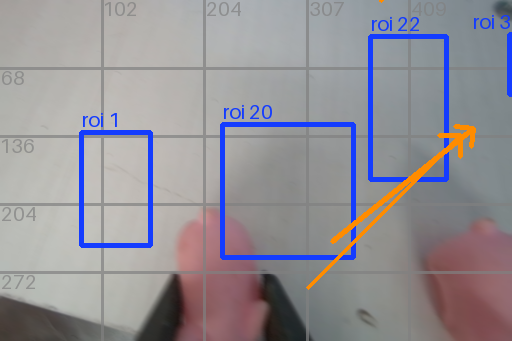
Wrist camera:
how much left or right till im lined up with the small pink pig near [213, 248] For the small pink pig near [213, 248]: 0.002 m to the left.
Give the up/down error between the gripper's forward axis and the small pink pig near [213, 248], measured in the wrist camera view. 0.018 m up in the tool frame.
